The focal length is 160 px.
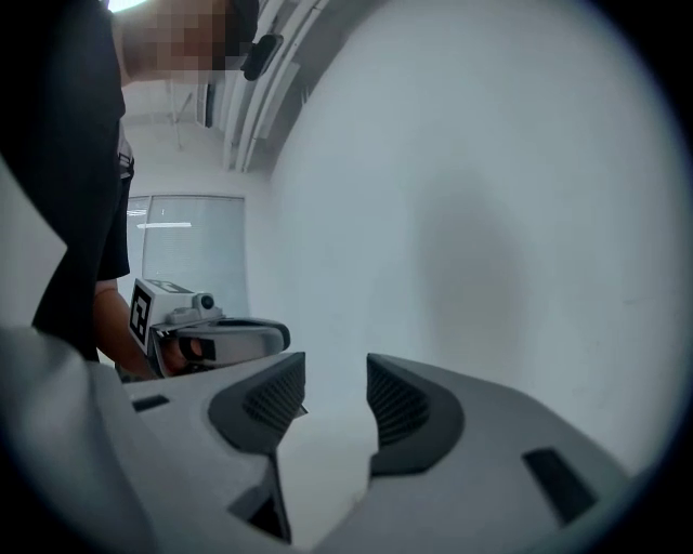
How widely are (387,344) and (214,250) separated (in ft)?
5.626

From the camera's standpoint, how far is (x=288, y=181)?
3.887 ft

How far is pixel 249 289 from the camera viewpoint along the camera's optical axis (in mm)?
1483

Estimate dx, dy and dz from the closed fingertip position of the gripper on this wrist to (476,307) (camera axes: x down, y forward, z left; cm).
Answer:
(1.9, 20.2, -30.2)

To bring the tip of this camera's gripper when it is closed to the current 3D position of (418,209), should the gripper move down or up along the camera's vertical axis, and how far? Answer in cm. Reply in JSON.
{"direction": "up", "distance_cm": 23.3}

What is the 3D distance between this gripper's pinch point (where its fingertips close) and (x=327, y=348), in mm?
834

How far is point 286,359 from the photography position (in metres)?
0.082

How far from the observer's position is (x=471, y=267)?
0.315m

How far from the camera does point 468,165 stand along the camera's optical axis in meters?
0.280

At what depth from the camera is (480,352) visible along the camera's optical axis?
0.297 m

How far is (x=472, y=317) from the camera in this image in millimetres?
316

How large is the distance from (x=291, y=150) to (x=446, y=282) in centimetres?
147.9

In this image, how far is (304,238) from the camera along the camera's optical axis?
3.222 feet

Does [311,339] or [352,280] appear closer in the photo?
[352,280]

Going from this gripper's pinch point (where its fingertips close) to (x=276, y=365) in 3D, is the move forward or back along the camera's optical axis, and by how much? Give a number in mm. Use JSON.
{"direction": "back", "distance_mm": 33}

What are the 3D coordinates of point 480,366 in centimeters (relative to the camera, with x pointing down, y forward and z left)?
(21.4, 29.4, -31.7)

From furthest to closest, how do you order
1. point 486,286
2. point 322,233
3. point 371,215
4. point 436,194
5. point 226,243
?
1. point 226,243
2. point 322,233
3. point 371,215
4. point 436,194
5. point 486,286

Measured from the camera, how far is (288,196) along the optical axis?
1193 mm

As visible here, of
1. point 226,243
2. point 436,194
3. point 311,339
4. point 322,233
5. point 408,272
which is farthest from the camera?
point 226,243

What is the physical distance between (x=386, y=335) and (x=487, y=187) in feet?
1.617

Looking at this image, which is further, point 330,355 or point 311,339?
point 311,339

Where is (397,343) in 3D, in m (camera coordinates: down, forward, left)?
(0.212, 0.478, -0.162)

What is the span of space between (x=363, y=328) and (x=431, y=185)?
0.512 metres

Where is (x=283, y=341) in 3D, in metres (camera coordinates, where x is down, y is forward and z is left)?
(0.060, 0.139, 0.058)

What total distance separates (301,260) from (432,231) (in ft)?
2.745

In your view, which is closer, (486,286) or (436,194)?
(486,286)

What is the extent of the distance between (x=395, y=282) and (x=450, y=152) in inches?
15.22
